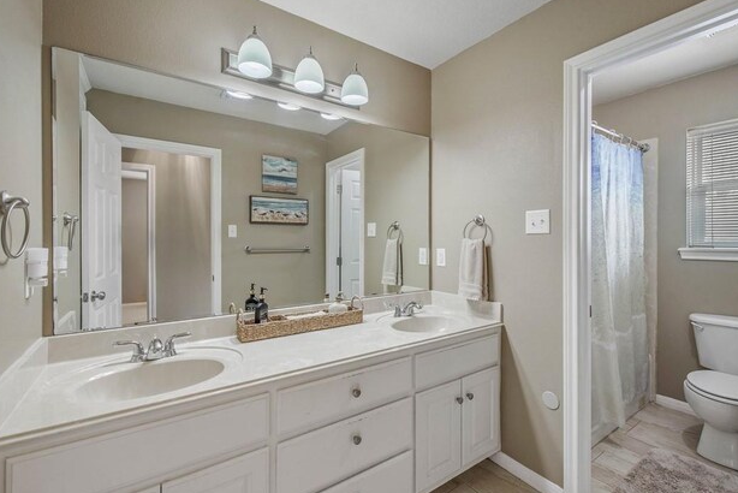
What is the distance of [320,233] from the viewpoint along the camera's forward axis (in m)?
1.90

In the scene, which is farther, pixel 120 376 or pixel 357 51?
pixel 357 51

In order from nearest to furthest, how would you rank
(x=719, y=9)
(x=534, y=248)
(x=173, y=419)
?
(x=173, y=419)
(x=719, y=9)
(x=534, y=248)

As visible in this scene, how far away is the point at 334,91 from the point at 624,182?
2.01m

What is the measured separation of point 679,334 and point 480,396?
181cm

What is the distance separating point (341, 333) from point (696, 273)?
2539 millimetres

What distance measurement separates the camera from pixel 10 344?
35.4 inches

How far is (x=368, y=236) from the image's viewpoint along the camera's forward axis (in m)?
2.12

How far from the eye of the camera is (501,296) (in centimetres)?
187

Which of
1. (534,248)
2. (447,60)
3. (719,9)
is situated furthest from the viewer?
(447,60)

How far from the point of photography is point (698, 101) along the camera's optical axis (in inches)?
90.9

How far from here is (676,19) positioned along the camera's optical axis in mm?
1233

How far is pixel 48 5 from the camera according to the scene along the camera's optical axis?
1187mm

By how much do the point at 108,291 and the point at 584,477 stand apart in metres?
2.26

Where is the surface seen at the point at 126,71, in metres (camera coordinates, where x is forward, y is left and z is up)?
(1.34, 0.99, 0.72)

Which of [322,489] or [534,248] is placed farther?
[534,248]

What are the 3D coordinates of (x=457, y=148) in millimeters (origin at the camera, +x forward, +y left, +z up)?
(2114, -564, 628)

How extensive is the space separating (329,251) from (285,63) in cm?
103

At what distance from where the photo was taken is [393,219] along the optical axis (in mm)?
2213

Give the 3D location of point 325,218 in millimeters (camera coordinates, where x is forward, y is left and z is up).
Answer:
(1920, 256, 165)

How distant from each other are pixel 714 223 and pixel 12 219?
11.9 feet

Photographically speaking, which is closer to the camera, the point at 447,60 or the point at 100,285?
the point at 100,285

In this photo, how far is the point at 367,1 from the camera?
1626 millimetres
